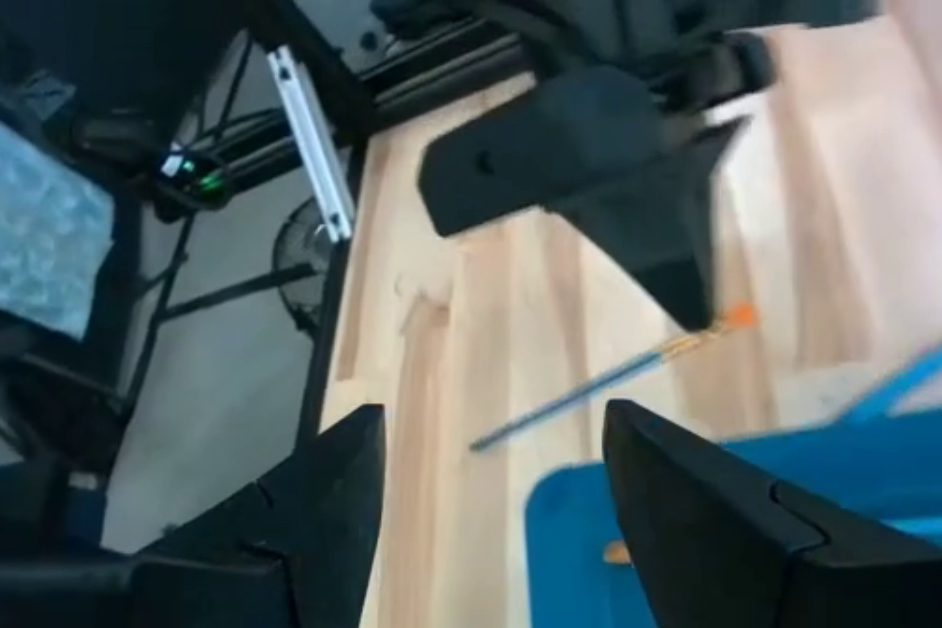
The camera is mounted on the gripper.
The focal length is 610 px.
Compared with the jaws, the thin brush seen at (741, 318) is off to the right.
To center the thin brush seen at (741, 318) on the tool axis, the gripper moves 13.4 centimeters to the right and 4.4 centimeters down.
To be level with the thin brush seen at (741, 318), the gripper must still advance 18.9 centimeters.
